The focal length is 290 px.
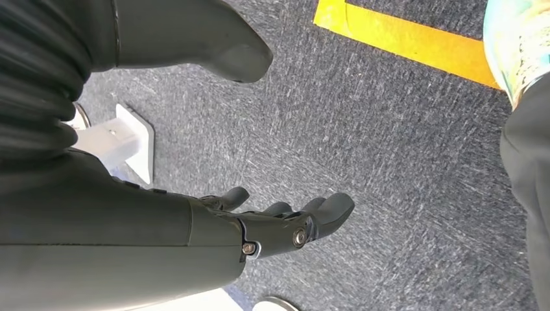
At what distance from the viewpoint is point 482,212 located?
46.4cm

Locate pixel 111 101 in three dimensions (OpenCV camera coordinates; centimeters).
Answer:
(-55.8, -18.0, 98.3)

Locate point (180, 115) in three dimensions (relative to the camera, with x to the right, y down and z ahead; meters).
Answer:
(-0.265, -0.107, 0.809)

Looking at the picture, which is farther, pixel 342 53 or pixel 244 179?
pixel 244 179

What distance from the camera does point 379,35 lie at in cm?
48.0

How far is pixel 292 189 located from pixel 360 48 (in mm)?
327

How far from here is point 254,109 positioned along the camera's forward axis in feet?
2.18

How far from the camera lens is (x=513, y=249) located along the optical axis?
1.494 feet

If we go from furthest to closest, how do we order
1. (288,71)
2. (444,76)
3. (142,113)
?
(142,113)
(288,71)
(444,76)

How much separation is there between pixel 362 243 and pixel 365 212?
0.07 meters

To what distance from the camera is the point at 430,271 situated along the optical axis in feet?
1.75

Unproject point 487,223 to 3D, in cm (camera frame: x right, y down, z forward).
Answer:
(34.2, 11.3, 46.4)

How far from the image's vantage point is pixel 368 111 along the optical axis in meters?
0.52

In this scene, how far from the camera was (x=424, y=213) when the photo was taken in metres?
0.51

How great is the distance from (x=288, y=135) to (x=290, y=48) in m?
0.18

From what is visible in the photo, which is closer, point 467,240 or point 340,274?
point 467,240

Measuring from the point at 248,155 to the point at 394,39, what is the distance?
0.40 meters

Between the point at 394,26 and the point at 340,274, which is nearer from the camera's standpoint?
the point at 394,26

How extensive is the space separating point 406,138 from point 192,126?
541mm

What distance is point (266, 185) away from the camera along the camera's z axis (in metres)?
0.70

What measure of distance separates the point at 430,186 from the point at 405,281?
0.21 metres

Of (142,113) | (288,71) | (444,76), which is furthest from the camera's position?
(142,113)

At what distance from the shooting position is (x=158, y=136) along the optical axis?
892 mm
